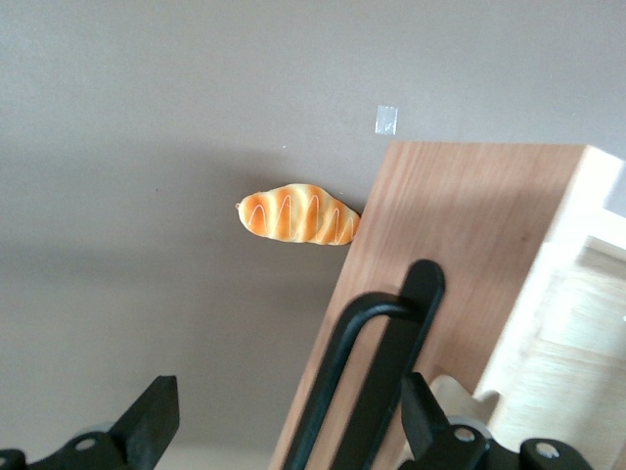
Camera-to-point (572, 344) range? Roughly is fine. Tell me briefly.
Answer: Maybe 30 centimetres.
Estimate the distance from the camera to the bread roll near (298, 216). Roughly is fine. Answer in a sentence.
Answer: That's 38 centimetres.
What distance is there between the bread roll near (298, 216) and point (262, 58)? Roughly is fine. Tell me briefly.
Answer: Estimated: 16 centimetres.
